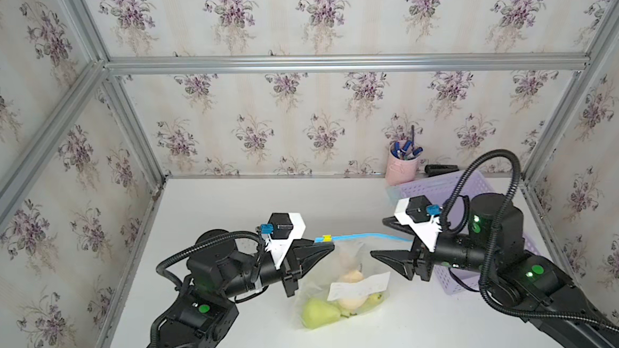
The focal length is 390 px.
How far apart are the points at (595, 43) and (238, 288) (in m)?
0.994
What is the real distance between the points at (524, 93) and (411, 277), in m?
0.733
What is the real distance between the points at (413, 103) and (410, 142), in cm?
12.1
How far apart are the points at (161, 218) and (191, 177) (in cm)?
17.5
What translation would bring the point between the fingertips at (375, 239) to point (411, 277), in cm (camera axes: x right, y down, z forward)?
5.1, 5.8, -5.3
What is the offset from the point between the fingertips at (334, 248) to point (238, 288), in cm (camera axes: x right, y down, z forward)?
-14.9, 5.6, -5.6
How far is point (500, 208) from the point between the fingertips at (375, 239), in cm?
21.6
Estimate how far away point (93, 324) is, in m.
0.944
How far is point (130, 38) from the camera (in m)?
0.926
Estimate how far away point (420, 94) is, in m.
1.063
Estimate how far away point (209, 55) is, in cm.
96.2
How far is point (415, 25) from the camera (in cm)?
93.2
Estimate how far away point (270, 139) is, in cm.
116.8
